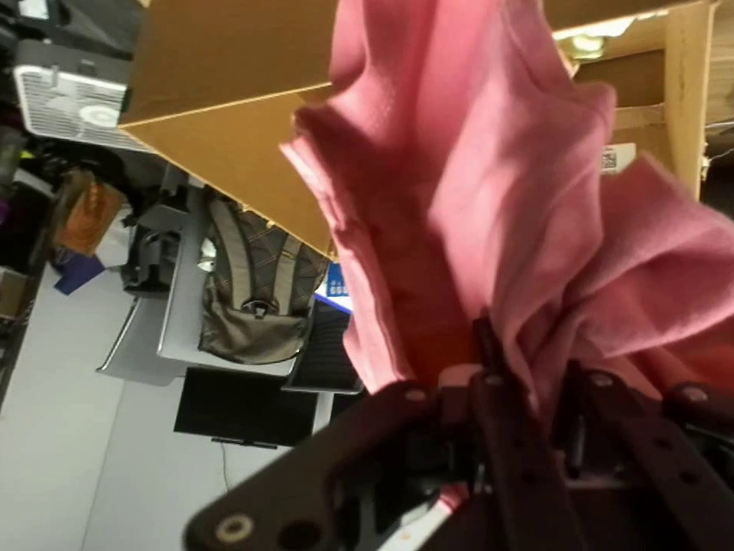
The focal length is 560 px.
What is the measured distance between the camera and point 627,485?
9.2 cm

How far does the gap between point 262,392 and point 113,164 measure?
1.401m

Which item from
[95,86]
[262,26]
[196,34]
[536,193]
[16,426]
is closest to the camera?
[536,193]

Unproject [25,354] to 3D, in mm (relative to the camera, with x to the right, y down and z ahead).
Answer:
(-1907, 446, 3321)

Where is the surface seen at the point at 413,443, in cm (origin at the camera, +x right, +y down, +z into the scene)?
(0.9, 3.4, 11.3)

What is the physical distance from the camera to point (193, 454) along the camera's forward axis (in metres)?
3.551

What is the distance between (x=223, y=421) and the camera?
3223mm

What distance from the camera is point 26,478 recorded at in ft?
10.982

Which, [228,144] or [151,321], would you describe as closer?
[228,144]

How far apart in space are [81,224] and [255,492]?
3046mm

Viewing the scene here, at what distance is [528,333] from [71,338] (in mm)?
3900

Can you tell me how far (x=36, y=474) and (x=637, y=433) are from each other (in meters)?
3.982

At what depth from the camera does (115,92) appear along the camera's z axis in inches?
81.98

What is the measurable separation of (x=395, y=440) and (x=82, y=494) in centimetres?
417.5

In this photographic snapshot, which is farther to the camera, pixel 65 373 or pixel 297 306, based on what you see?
pixel 65 373

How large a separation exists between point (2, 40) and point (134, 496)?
8.990ft

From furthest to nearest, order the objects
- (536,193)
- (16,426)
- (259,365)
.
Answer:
(16,426) → (259,365) → (536,193)

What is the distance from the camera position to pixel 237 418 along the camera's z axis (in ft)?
10.507

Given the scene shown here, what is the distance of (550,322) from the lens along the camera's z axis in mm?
128

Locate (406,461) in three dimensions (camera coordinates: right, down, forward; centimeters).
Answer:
(0.8, 3.9, 11.7)

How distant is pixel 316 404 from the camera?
3.082 meters

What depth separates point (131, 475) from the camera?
3672 mm

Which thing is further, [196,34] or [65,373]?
[65,373]
